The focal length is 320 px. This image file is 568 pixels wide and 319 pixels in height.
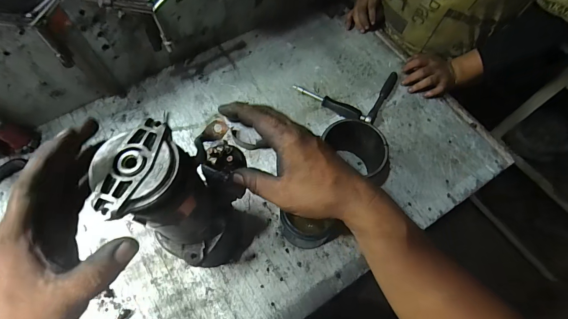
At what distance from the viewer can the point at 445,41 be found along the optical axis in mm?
656

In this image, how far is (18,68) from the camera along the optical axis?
53.7 cm

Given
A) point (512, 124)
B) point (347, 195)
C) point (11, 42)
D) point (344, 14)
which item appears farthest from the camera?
point (512, 124)

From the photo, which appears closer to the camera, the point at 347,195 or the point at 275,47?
the point at 347,195

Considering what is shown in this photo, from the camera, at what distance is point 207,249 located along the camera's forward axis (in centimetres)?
42.3

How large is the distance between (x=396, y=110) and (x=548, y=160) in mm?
734

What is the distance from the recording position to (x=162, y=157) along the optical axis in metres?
0.268

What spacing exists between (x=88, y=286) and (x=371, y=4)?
726 millimetres

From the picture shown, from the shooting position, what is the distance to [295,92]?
26.82 inches

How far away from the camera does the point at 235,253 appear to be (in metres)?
0.541

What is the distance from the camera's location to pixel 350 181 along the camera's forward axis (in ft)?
0.998

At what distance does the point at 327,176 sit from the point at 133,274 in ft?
1.350

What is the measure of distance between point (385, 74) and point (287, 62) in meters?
0.218

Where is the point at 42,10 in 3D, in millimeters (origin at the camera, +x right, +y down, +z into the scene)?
(-340, -210, 449)

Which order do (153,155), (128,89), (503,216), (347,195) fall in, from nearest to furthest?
(153,155), (347,195), (128,89), (503,216)

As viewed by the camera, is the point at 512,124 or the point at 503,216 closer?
the point at 512,124

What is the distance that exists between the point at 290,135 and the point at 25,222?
21.7cm

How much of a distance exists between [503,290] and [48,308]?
5.529 ft

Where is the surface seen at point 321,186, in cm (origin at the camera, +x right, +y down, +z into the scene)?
(3.4, 2.5, 29.7)

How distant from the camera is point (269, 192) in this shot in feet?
1.022

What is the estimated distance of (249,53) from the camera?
729mm

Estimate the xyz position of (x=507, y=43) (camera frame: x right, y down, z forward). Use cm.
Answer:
(61.1, -31.7, 87.4)

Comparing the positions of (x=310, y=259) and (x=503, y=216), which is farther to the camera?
(x=503, y=216)
